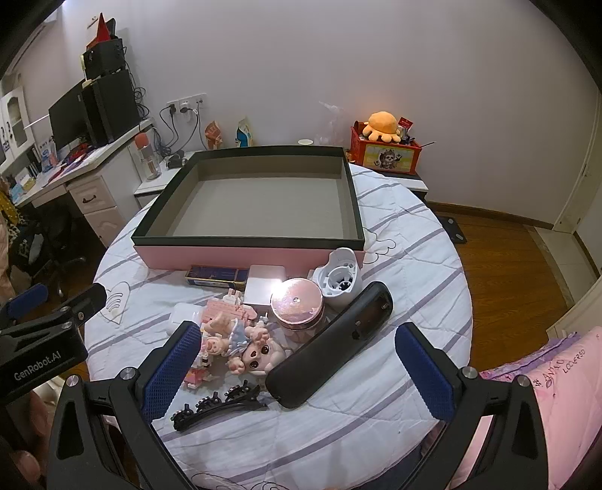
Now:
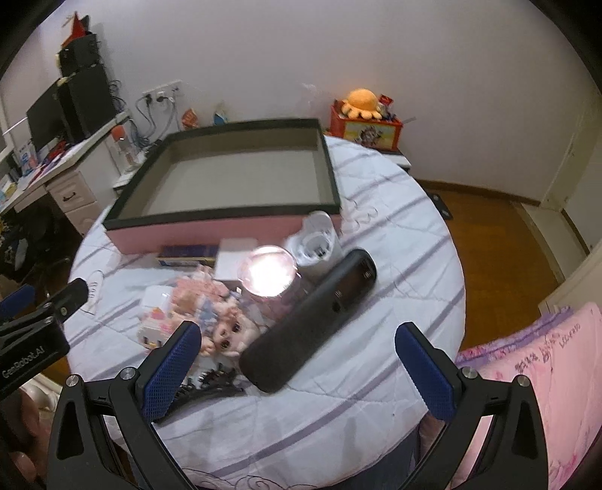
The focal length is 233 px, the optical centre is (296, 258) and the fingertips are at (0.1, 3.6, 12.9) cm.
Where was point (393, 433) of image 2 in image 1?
[398, 448]
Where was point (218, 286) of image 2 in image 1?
[247, 310]
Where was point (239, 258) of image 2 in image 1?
[268, 285]
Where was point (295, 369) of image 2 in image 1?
[315, 388]
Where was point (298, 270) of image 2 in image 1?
[323, 300]
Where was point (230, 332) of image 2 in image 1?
[259, 354]
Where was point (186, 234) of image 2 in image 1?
[215, 257]
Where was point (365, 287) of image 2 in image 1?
[382, 318]
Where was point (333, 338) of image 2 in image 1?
[351, 363]
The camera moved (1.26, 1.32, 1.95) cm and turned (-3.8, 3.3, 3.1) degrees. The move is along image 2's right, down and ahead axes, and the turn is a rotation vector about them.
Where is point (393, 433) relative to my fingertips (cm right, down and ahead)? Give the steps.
In image 1: (398, 448)
Lens distortion: too large to triangulate
Depth by eye ≈ 13.6 cm
Right of the camera ≈ 7.8 cm
Down from the camera ≈ 14.1 cm
Offset = (right, down, depth) - fingertips = (7.8, 14.1, 13.6) - (0.1, 3.6, 12.9) = (7.7, 10.5, 0.7) cm
Would the fingertips close on that exact spot? no
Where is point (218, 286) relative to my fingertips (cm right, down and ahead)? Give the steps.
In image 1: (247, 310)
Lens distortion: too large to triangulate
Depth by eye ≈ 19.8 cm
Right of the camera ≈ -6.9 cm
Down from the camera ≈ 2.5 cm
Offset = (right, down, depth) - fingertips = (-6.9, 2.5, 19.8) - (0.1, 3.6, 12.9) = (-7.0, -1.1, 6.9) cm
Would the fingertips close on that exact spot? no
